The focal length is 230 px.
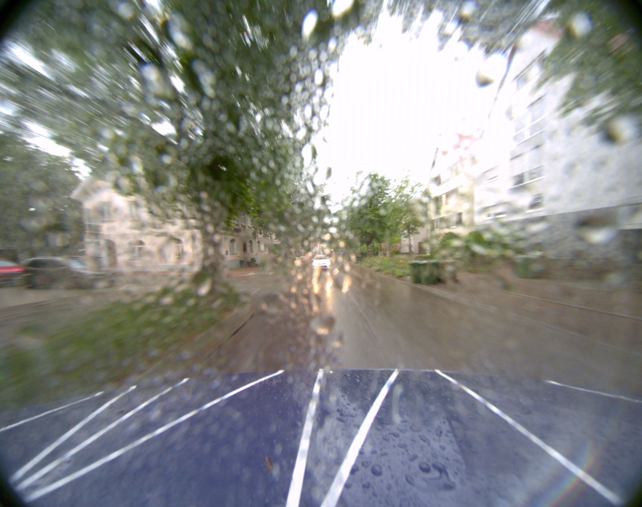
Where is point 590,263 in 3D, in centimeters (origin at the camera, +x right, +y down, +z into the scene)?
(1189, 31, 999)

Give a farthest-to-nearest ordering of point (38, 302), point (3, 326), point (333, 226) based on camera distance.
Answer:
point (333, 226), point (38, 302), point (3, 326)

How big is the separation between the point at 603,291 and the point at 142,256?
27.8 meters

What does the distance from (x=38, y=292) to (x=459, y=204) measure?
3054cm

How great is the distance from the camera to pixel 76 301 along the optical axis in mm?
8726

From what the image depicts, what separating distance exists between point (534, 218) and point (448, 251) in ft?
19.3

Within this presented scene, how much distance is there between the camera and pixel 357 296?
8.43 meters

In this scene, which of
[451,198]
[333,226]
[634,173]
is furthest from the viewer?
[333,226]

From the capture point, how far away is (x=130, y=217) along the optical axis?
19.1 m

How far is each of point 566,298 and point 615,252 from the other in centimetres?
633

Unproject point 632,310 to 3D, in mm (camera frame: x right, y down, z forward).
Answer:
(7433, 1299, 5400)

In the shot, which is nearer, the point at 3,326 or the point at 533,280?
the point at 3,326

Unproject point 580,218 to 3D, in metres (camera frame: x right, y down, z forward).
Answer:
(13.07, -1.89, 11.41)

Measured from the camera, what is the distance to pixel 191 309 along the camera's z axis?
5564mm

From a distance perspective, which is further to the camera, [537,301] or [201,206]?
[537,301]

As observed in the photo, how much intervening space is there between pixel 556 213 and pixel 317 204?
58.4 ft

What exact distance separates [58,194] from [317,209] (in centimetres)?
2622

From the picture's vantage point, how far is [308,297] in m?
8.64

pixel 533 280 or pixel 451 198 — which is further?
pixel 451 198

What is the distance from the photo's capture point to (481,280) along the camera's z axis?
36.2 ft

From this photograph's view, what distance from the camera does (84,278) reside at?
1105cm

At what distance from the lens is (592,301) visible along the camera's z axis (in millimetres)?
6440

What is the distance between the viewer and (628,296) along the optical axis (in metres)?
7.08
